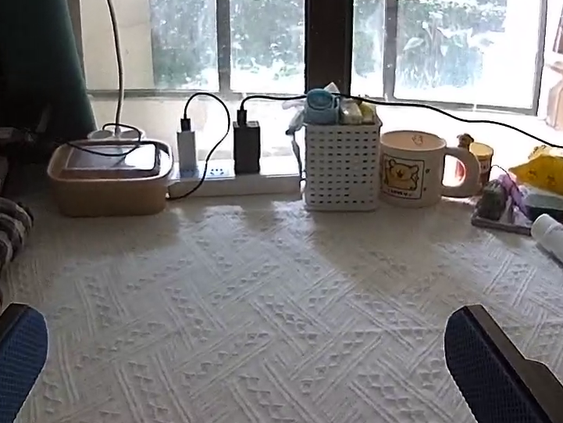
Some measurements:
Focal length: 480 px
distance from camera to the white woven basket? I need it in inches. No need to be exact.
23
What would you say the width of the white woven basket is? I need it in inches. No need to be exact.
4
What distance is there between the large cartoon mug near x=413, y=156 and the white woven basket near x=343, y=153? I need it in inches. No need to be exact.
4
